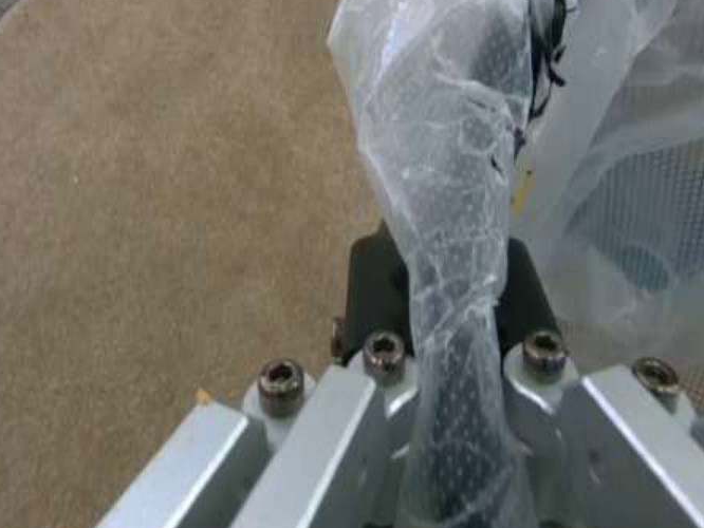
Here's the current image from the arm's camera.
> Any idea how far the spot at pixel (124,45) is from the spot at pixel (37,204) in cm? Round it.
Straight line: 17 cm.
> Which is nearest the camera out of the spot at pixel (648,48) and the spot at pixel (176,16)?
The spot at pixel (648,48).
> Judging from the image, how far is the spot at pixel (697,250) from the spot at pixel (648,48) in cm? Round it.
My estimate is 9 cm.
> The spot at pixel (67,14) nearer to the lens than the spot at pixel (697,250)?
no
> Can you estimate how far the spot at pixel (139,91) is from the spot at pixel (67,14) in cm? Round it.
Just about 11 cm.
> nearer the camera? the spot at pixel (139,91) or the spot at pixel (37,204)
The spot at pixel (37,204) is the nearer one.
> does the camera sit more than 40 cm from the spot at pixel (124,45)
yes
